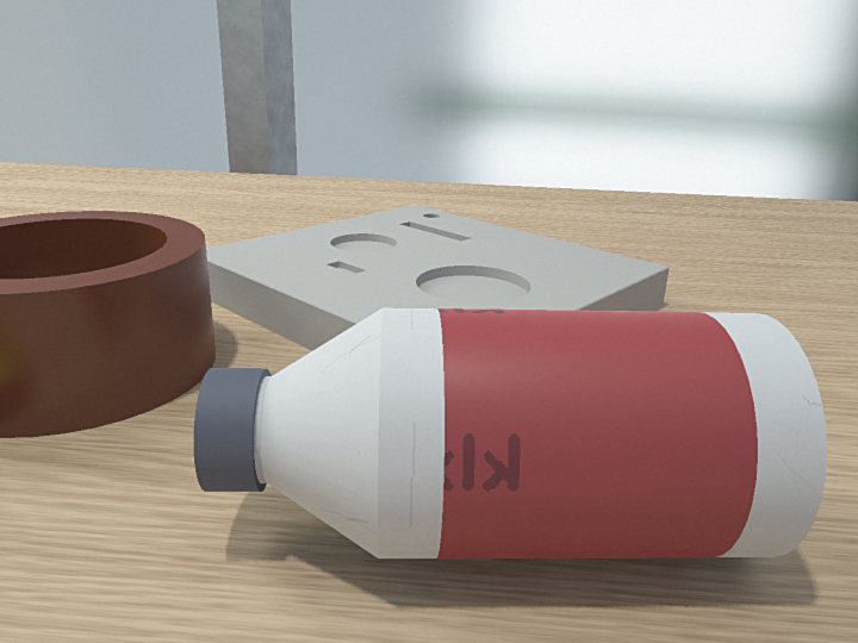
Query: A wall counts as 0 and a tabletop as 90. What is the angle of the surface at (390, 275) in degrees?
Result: 90°.
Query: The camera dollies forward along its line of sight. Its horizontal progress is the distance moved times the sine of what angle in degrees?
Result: 68°.
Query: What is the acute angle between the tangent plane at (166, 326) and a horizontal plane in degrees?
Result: 90°.
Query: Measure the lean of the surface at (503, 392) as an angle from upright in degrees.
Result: 48°.
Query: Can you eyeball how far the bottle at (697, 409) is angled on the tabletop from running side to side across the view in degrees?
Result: 2°.
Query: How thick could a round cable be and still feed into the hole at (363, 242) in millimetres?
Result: 34 millimeters.
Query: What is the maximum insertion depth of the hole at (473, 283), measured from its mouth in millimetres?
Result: 5 millimeters.
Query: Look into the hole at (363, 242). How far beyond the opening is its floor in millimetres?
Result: 4 millimeters.
